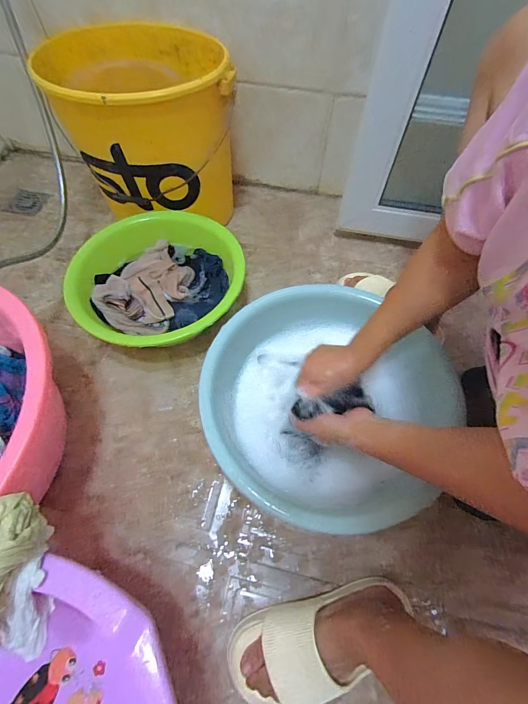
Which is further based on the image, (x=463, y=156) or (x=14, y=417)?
(x=14, y=417)

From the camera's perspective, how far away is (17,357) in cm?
55.3

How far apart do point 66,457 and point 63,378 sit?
0.492 ft

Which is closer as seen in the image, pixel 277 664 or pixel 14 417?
pixel 277 664

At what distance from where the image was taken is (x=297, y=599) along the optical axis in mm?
451

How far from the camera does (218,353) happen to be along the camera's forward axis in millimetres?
512

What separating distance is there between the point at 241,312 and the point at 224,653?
1.574ft

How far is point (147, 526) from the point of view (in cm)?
49.2

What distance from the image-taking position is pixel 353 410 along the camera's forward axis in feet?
1.49

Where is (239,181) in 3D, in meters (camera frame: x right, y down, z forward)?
(-0.068, -0.473, 0.884)

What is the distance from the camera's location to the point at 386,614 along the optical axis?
375 millimetres

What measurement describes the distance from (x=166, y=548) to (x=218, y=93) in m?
0.76

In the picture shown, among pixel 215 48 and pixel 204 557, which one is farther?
pixel 215 48

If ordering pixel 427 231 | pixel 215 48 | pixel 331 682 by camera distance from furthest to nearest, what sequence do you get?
1. pixel 427 231
2. pixel 215 48
3. pixel 331 682

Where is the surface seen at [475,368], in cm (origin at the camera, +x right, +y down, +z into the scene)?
(41.1, 3.1, 62.0)

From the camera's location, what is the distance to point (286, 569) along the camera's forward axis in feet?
1.55

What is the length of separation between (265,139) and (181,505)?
0.81m

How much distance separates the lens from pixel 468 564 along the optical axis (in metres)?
0.48

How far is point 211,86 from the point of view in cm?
54.2

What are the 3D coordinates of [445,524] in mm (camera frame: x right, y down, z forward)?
(291, 278, 513)

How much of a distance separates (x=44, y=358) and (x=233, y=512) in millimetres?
363

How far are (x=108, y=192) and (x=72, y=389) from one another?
422 mm

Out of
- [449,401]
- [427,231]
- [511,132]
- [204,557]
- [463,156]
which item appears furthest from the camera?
[427,231]
